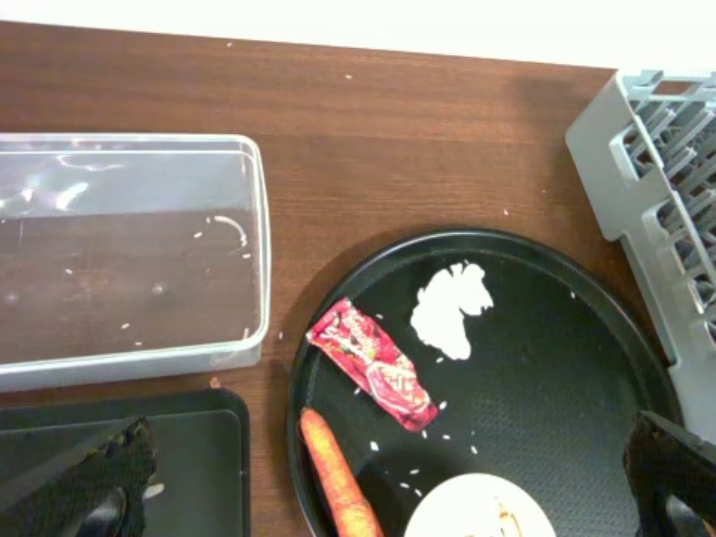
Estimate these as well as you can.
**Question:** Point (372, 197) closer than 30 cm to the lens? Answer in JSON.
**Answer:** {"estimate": false}

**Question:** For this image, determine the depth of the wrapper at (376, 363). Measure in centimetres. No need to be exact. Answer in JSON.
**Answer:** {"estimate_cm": 42}

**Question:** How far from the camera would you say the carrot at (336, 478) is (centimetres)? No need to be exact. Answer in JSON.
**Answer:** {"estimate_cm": 37}

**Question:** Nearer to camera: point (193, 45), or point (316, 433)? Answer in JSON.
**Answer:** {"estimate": "point (316, 433)"}

